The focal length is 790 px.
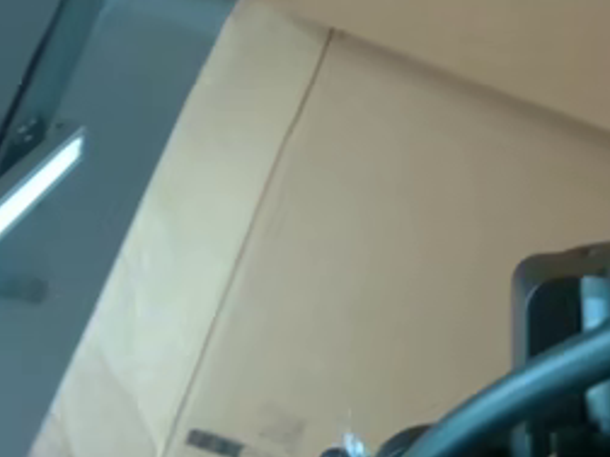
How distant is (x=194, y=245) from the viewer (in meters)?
1.044

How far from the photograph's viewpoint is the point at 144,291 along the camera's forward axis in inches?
40.76

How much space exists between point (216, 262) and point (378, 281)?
0.212 meters

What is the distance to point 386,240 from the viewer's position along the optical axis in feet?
3.414

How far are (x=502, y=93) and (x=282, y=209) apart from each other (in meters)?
0.340

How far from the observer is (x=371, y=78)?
3.514ft

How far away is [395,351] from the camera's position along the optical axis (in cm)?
102.1

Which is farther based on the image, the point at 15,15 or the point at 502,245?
the point at 15,15

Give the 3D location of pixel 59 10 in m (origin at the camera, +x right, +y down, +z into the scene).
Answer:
(-1.095, -0.987, 3.672)

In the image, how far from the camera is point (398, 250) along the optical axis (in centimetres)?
103.9

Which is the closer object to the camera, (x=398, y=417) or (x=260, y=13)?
(x=398, y=417)

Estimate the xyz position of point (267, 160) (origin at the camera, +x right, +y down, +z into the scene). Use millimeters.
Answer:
(-47, -91, 1059)

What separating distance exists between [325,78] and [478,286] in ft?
1.147

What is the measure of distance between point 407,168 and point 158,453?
0.482 metres

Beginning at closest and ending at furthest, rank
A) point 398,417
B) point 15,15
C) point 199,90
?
point 398,417 → point 199,90 → point 15,15

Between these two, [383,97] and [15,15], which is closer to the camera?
[383,97]

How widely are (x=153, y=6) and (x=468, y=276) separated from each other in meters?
3.362

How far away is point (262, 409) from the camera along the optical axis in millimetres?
1014

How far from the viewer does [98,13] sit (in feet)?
12.945

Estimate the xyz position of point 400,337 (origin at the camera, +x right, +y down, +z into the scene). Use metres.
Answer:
(0.127, 0.142, 1.024)

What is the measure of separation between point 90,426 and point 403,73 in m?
0.608

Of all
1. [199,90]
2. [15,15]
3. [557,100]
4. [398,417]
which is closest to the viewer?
[557,100]

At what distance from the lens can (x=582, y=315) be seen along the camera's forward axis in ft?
0.797
